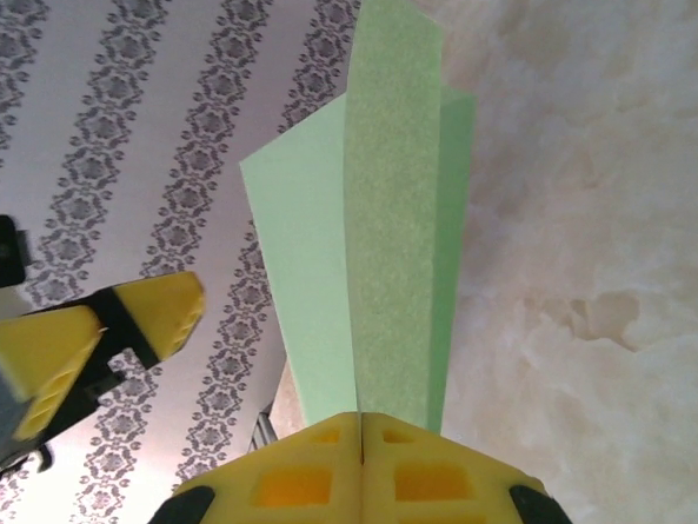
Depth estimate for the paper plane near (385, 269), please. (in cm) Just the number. 9.9
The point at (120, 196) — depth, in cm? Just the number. 66.9
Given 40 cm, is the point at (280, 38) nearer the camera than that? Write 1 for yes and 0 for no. 0
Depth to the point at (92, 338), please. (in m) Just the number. 0.202
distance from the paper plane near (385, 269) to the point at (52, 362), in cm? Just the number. 16.5
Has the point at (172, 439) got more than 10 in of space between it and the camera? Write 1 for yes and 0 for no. 1
